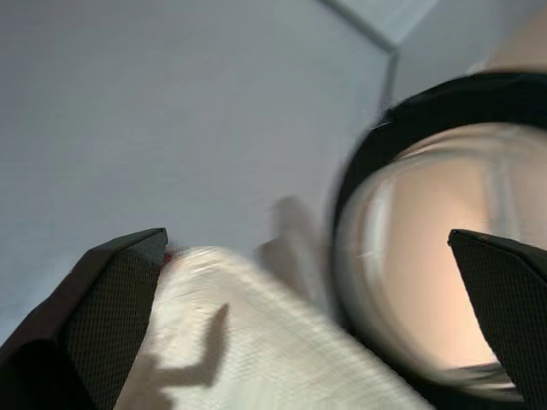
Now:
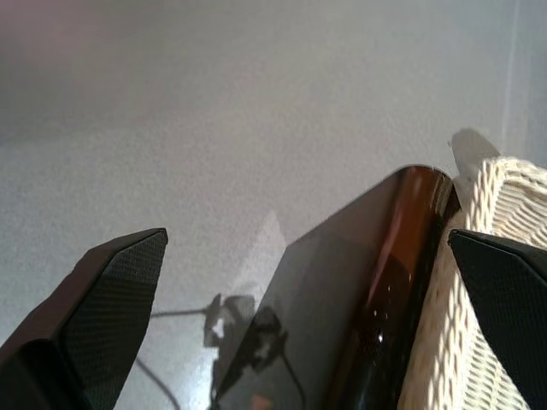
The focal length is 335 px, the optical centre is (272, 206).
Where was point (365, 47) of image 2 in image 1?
[215, 103]
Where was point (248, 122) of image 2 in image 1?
[68, 151]
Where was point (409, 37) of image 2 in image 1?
[258, 104]
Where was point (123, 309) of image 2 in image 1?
on the gripper
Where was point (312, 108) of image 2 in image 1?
[146, 150]
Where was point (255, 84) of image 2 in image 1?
[88, 113]
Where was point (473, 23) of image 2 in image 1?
[313, 107]
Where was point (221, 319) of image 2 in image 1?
out of view
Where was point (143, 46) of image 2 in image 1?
out of view
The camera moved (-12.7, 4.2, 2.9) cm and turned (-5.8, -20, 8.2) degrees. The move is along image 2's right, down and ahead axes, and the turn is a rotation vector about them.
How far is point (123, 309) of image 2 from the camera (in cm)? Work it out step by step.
In image 1: it moves with the camera, so can't triangulate
Estimated depth ~ 8.0 cm
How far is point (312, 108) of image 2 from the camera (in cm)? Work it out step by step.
In image 1: (146, 150)
Lens distortion: small
Corrected for the turn = (146, 150) rotated by (5.8, 20, -8.2) degrees = (258, 129)
Disparity in x = 258 - 312 = -54 px
Pixels from centre = 258 - 272 = -14 px
Depth = (focal length * move right - pixels from centre * move ahead) / disparity = (335 * (-12.7) - (-14) * 2.9) / (-54) = (-4254.5 - (-40.6)) / (-54) = -4213.9 / (-54) = 78.0 cm
